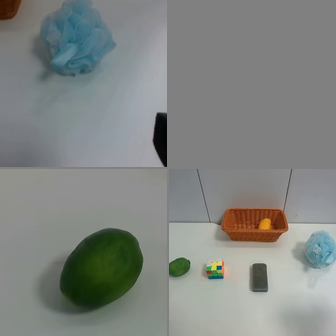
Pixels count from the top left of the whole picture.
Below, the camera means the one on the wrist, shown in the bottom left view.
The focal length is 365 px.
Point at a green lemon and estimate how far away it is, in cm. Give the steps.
Location: (101, 268)
Endpoints: (73, 303), (131, 234)
Span in pixels = √((131 - 73)² + (303 - 234)²) = 90 px
Actual span ≈ 7.4 cm
Distance from the camera = focal length · actual span / span in pixels = 365 · 7.4 / 90 = 30.0 cm
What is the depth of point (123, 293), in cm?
30.3
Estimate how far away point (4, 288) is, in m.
0.329
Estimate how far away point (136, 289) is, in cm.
32.3
